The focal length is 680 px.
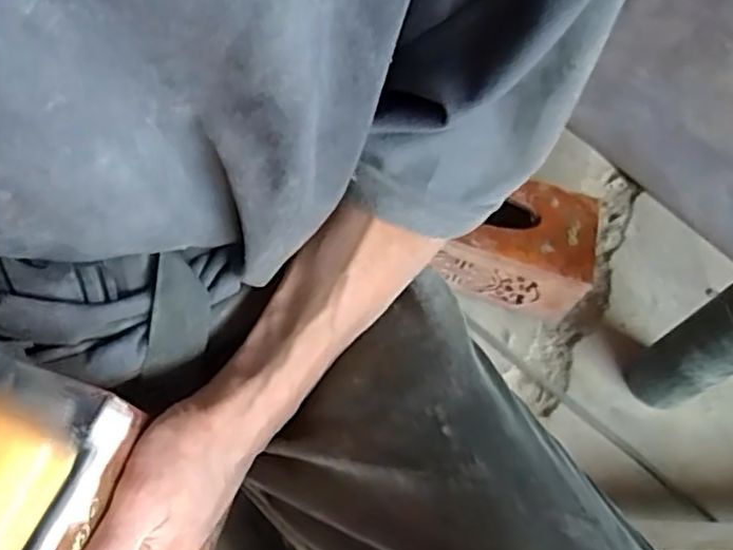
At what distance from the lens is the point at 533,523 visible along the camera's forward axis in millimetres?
271

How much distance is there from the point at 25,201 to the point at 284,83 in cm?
12.4

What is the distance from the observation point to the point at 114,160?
270mm

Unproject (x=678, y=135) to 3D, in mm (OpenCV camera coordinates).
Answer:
(420, -188, 983)

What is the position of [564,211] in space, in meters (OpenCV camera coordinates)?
(0.218, -0.070, 0.791)

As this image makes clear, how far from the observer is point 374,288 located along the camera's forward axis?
0.343 metres

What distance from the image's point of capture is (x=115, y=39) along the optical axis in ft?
0.800

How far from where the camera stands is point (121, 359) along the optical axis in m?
0.349

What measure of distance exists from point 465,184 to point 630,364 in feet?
1.808

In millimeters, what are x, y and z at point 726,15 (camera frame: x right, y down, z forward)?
(487, -354, 1000)

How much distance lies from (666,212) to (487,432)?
28.66 inches

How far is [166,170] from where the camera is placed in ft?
0.956

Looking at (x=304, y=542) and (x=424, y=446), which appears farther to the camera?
(x=304, y=542)

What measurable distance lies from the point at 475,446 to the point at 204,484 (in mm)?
129

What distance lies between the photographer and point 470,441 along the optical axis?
0.301 meters

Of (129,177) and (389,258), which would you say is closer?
(129,177)

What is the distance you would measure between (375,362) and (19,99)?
7.88 inches

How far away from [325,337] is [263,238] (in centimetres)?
6.1

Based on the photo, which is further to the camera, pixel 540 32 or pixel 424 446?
pixel 424 446

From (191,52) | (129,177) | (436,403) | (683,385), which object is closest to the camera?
(191,52)

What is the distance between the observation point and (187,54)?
0.246m

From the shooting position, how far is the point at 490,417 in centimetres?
31.3

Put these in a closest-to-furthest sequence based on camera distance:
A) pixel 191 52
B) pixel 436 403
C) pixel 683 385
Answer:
pixel 191 52, pixel 436 403, pixel 683 385
